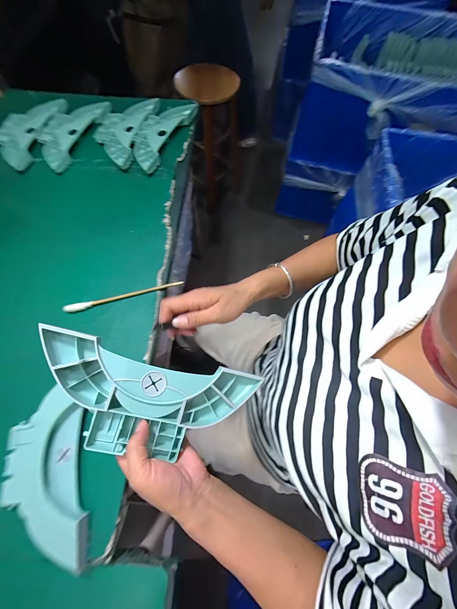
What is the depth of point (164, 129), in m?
0.597
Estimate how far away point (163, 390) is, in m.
0.260
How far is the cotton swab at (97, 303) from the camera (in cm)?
45.6
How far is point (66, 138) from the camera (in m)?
0.589
